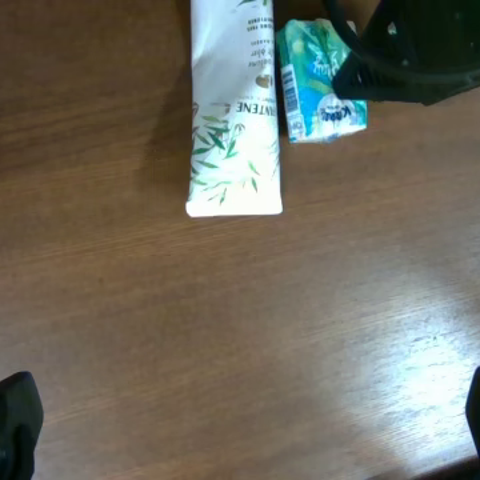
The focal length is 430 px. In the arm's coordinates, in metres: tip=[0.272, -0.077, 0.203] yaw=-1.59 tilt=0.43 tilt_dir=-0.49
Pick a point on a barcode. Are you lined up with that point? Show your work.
Barcode: at (290, 84)
Spot straight below the gripper: (194, 265)
Error right in the image ≈ 0.060 m
Error up in the image ≈ 0.120 m
Image right, in the arm's axes = (cos(yaw), sin(yaw)) = (cos(-1.59), sin(-1.59)) = (-0.019, -1.000)
Image up, in the arm's axes = (-sin(yaw), cos(yaw)) = (1.000, -0.019)
Move = error right * image right + error up * image up = 0.060 * (-0.019, -1.000) + 0.120 * (1.000, -0.019) = (0.119, -0.062) m
Goal = tip + move = (0.272, -0.077) + (0.119, -0.062) = (0.391, -0.139) m
Length of the move = sqrt(0.119^2 + (-0.062)^2) = 0.134 m
Lined up (within 0.02 m)? 0.134 >= 0.02, so no
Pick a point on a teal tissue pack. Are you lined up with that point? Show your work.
Teal tissue pack: at (326, 118)
Spot straight below the gripper: (194, 265)
Error right in the image ≈ 0.084 m
Error up in the image ≈ 0.101 m
Image right, in the arm's axes = (cos(yaw), sin(yaw)) = (cos(-1.59), sin(-1.59)) = (-0.019, -1.000)
Image up, in the arm's axes = (-sin(yaw), cos(yaw)) = (1.000, -0.019)
Move = error right * image right + error up * image up = 0.084 * (-0.019, -1.000) + 0.101 * (1.000, -0.019) = (0.099, -0.086) m
Goal = tip + move = (0.272, -0.077) + (0.099, -0.086) = (0.371, -0.163) m
Length of the move = sqrt(0.099^2 + (-0.086)^2) = 0.131 m
Lined up (within 0.02 m)? 0.131 >= 0.02, so no
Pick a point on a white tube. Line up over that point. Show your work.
White tube: at (234, 128)
Spot straight below the gripper: (194, 265)
Error right in the image ≈ 0.021 m
Error up in the image ≈ 0.088 m
Image right, in the arm's axes = (cos(yaw), sin(yaw)) = (cos(-1.59), sin(-1.59)) = (-0.019, -1.000)
Image up, in the arm's axes = (-sin(yaw), cos(yaw)) = (1.000, -0.019)
Move = error right * image right + error up * image up = 0.021 * (-0.019, -1.000) + 0.088 * (1.000, -0.019) = (0.088, -0.023) m
Goal = tip + move = (0.272, -0.077) + (0.088, -0.023) = (0.360, -0.100) m
Length of the move = sqrt(0.088^2 + (-0.023)^2) = 0.091 m
Already lined up (within 0.02 m)? 0.091 >= 0.02, so no
